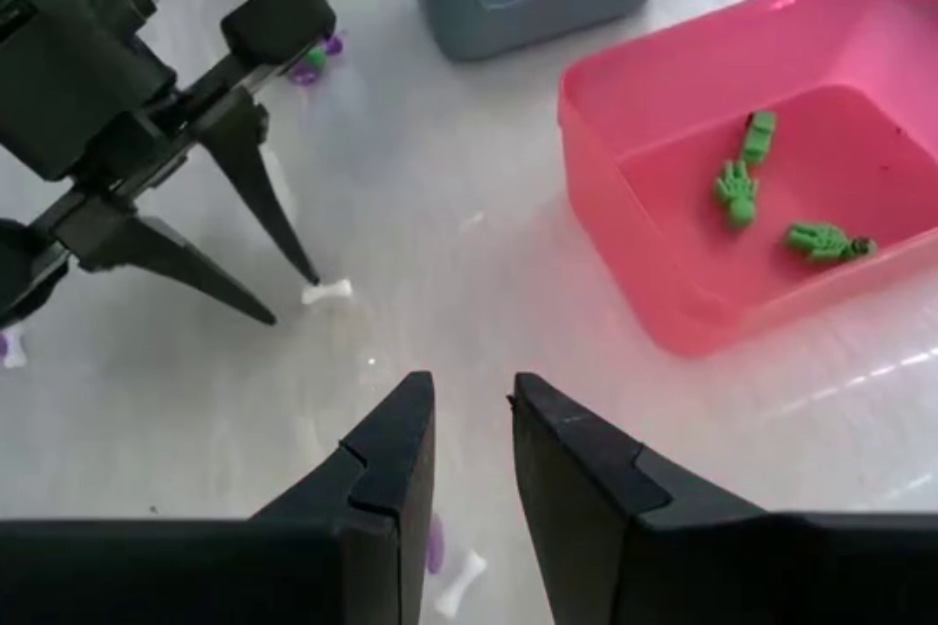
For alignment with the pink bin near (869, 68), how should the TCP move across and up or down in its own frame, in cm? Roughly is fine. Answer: Right by 21 centimetres and up by 7 centimetres
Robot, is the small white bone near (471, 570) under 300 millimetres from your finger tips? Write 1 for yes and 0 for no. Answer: 1
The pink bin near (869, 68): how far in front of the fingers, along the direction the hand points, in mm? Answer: 209 millimetres
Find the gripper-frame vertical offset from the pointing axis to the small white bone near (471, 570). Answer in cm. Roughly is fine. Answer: Down by 11 centimetres
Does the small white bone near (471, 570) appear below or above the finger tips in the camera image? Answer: Below
